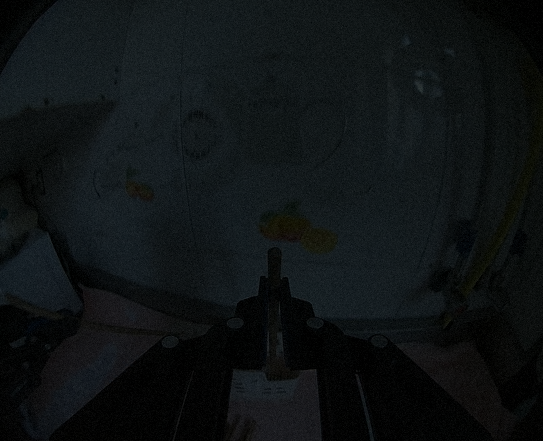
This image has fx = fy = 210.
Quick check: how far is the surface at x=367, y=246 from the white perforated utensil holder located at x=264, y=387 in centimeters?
about 24.2 centimeters

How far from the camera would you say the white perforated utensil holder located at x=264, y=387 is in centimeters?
about 23.6 centimeters

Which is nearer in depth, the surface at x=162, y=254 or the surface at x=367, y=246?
the surface at x=367, y=246

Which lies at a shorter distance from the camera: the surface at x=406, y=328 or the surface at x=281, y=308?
the surface at x=281, y=308

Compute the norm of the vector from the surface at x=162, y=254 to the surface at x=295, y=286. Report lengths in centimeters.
about 22.9 centimeters

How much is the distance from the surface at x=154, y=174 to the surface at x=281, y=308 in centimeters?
about 26.6 centimeters

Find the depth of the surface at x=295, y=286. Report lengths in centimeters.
about 29.9 centimeters

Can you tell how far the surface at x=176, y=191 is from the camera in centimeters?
about 26.6 centimeters

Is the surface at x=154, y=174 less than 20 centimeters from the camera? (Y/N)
N

